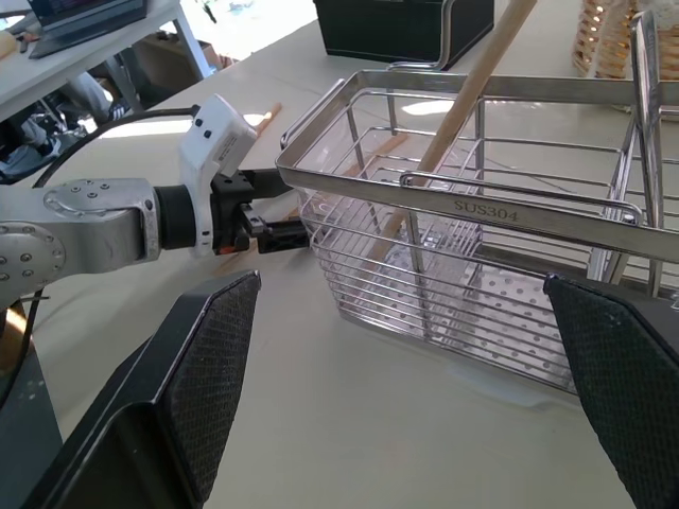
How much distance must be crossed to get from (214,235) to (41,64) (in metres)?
1.138

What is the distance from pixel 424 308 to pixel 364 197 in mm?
99

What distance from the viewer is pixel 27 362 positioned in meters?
0.341

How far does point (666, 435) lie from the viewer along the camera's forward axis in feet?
0.201

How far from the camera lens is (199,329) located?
6.8cm

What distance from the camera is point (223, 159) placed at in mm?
289

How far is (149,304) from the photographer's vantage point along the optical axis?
1.138ft

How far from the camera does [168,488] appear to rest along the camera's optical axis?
6.1cm

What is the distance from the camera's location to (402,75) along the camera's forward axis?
0.690 ft

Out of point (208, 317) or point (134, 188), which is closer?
point (208, 317)

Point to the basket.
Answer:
(477, 266)

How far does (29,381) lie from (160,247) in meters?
0.159

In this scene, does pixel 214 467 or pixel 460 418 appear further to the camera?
pixel 460 418

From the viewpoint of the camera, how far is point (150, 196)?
28.5 cm

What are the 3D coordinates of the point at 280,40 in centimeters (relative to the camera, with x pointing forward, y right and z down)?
(69.9, -8.8, -36.3)

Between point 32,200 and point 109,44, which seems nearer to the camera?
point 32,200

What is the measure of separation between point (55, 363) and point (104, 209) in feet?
0.497

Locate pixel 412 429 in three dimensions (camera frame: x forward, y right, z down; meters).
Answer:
(0.232, 0.044, 0.097)
